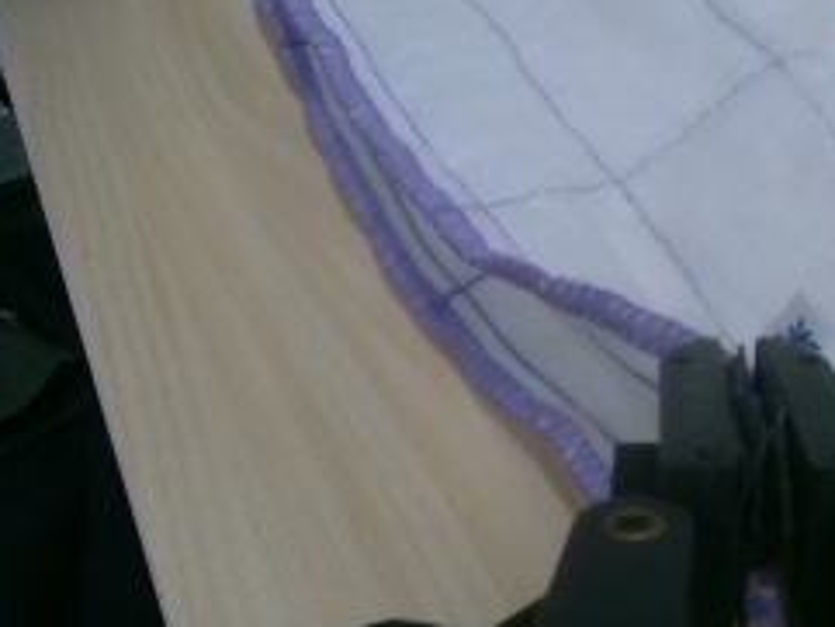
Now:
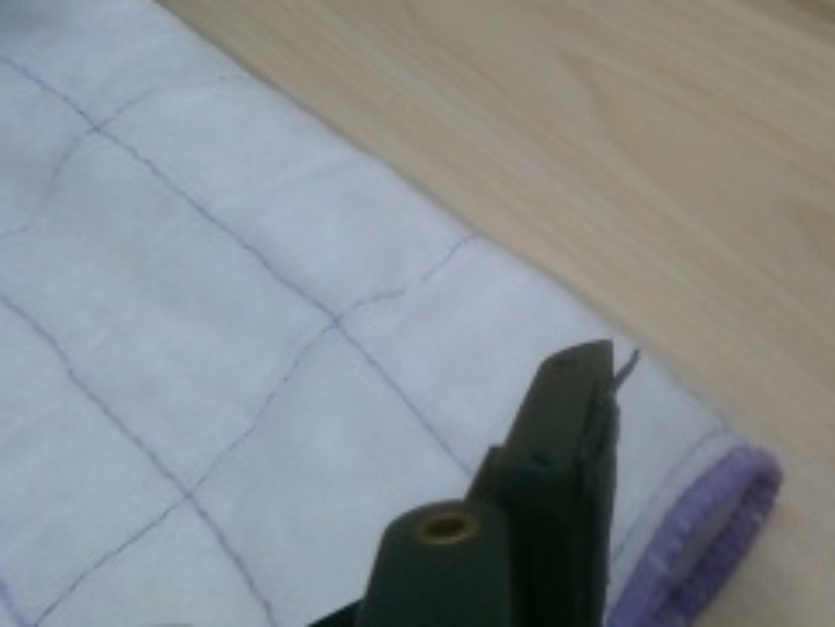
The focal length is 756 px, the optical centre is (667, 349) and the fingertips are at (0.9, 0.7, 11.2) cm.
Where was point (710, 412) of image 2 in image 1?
out of view
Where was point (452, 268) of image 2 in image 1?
out of view
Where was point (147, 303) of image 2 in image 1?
[596, 19]
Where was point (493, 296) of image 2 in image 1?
out of view
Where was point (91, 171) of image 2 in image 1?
out of view
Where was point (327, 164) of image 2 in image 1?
out of view
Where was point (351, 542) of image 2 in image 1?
[776, 242]
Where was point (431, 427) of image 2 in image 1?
out of view
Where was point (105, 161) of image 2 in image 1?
out of view
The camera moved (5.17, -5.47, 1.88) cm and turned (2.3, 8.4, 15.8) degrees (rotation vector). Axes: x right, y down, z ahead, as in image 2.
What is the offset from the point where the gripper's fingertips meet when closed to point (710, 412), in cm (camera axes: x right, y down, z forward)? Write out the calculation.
In image 1: out of view, so can't triangulate
Estimated depth ≈ 12.7 cm
Right of the camera = (x - centre x) · depth / focal length = (710 - 667) · 12.7 / 756 = 0.7 cm
Down from the camera = (y - centre y) · depth / focal length = (412 - 349) · 12.7 / 756 = 1.1 cm
Offset = (right, down, depth) - fingertips = (0.7, 1.1, 12.7) - (0.9, 0.7, 11.2) = (-0.2, 0.4, 1.5) cm
Between the fingers? maybe
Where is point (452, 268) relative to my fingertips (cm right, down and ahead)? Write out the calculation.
In image 1: out of view, so can't triangulate
Estimated depth ≈ 16.6 cm
Right of the camera = (x - centre x) · depth / focal length = (452 - 667) · 16.6 / 756 = -4.7 cm
Down from the camera = (y - centre y) · depth / focal length = (268 - 349) · 16.6 / 756 = -1.8 cm
Offset = (right, down, depth) - fingertips = (-4.7, -1.8, 16.6) - (0.9, 0.7, 11.2) = (-5.6, -2.5, 5.4) cm
Between the fingers? no
